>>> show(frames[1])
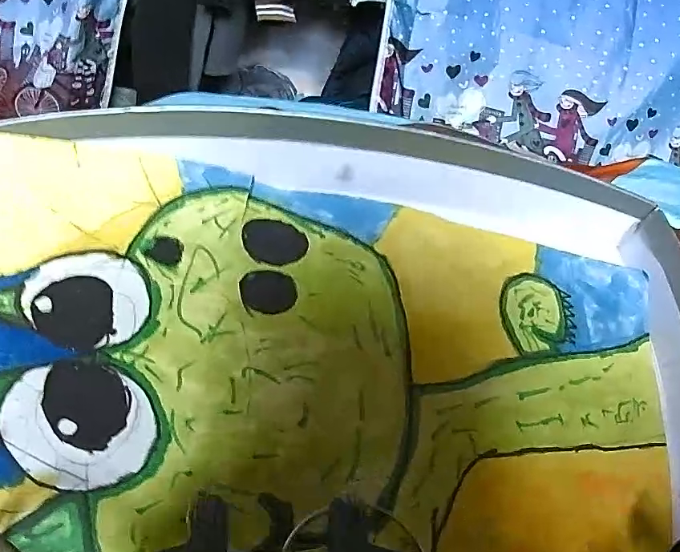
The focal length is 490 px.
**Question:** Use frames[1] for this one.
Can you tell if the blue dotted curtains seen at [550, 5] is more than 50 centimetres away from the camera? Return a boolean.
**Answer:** True

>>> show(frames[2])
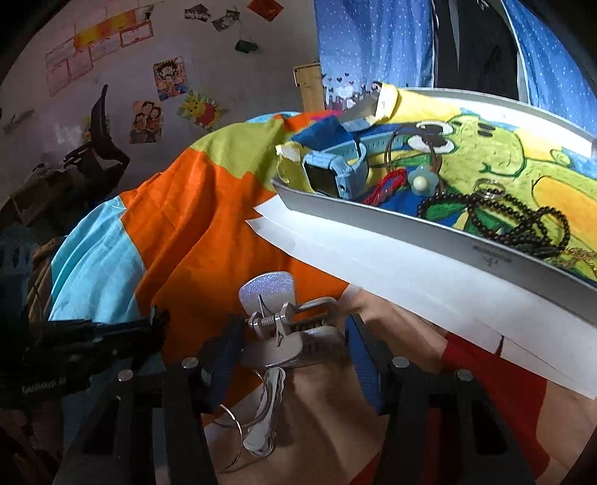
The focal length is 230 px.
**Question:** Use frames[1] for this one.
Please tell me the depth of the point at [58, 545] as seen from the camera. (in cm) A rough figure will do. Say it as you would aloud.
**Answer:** Eleven centimetres

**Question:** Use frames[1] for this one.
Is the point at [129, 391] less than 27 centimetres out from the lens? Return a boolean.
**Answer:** True

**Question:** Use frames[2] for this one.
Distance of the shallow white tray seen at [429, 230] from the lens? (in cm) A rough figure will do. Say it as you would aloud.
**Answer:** Eleven centimetres

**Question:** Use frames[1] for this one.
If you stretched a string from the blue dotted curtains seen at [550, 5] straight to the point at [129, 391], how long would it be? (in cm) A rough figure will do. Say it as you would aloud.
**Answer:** Eighty-nine centimetres

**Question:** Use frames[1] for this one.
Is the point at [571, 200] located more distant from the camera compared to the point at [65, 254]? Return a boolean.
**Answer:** True

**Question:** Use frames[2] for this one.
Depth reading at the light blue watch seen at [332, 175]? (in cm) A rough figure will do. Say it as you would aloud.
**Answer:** Sixteen centimetres

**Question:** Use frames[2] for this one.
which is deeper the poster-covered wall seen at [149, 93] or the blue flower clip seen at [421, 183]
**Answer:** The poster-covered wall

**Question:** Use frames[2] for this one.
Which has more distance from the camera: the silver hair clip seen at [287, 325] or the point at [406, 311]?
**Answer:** The point at [406, 311]

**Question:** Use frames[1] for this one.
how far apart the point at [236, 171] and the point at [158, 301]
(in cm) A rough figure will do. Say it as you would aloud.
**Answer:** Six centimetres

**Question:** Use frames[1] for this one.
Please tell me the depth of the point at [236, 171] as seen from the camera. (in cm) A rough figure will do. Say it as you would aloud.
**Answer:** Nineteen centimetres

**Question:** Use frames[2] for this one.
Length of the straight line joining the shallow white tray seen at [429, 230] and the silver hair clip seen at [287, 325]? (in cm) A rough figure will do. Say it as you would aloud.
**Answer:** Nine centimetres

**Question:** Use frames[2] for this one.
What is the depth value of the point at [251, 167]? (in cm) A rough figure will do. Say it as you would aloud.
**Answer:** Twenty-nine centimetres

